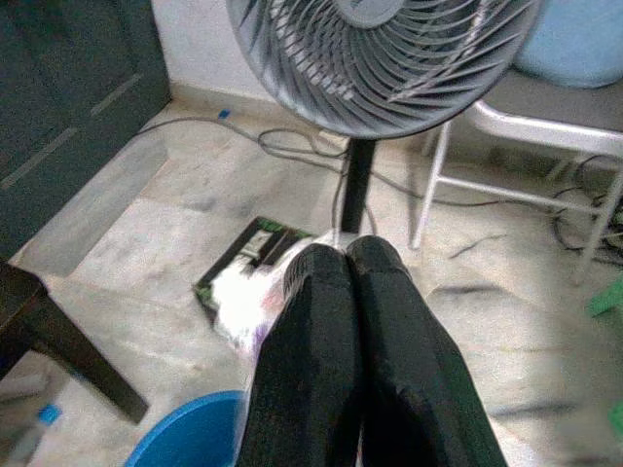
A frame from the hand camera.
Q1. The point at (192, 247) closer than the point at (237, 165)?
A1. Yes

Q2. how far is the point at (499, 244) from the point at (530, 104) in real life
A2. 37.1 cm

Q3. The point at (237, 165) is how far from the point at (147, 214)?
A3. 28.6 cm

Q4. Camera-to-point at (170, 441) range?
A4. 50.8 cm

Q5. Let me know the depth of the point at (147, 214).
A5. 102.1 cm

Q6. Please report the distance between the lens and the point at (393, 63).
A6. 34.7 cm

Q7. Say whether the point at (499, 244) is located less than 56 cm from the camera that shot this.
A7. No

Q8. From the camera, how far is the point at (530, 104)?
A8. 75.7 cm

